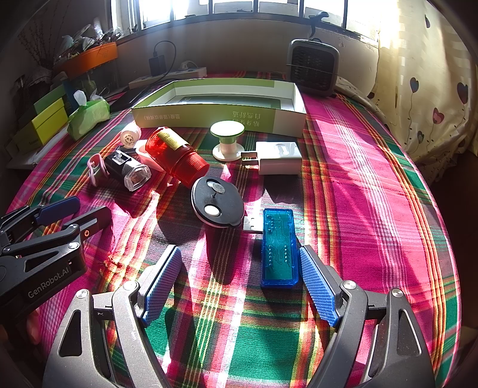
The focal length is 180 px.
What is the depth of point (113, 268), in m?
0.109
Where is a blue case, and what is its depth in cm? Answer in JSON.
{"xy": [279, 247], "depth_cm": 11.0}
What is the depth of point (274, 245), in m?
0.110
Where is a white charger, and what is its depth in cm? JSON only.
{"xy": [276, 158], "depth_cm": 15.4}
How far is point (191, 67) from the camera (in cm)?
46.5
